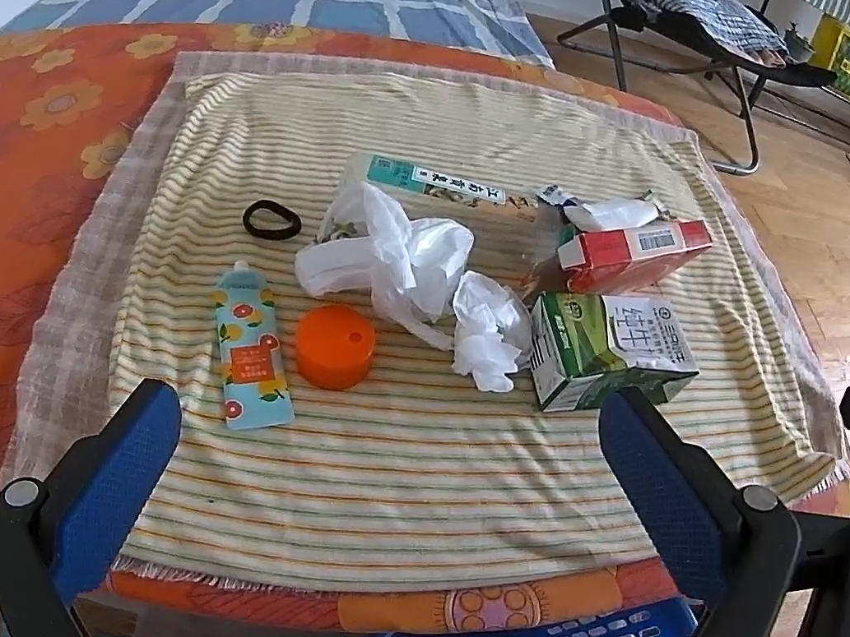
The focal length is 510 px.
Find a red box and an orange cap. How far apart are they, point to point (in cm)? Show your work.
Red box: at (629, 251), depth: about 28.8 cm
Orange cap: at (336, 346), depth: about 27.6 cm
Difference in the image plane: about 18.6 cm
Depth difference = 28.8 - 27.6 = 1.2 cm
Total distance = sqrt(difference in the image plane^2 + depth difference^2) = sqrt(18.6^2 + 1.2^2) = 18.6 cm
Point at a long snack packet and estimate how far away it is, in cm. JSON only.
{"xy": [431, 182], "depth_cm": 33.3}
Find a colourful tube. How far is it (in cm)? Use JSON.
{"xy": [251, 353], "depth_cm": 27.9}
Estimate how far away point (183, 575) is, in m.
0.199
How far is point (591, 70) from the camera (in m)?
1.449
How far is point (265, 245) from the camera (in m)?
0.344
